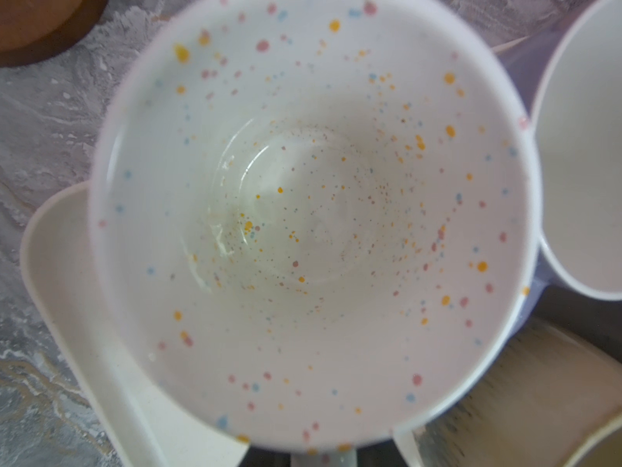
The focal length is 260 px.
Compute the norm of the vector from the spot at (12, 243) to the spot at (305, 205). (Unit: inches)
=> 5.5
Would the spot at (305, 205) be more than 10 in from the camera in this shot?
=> No.
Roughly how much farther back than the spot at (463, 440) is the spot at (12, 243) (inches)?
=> 1.2
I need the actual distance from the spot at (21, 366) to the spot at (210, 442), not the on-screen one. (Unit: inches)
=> 4.0
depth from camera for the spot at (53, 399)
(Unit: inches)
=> 5.7
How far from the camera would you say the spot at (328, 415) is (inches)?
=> 2.5
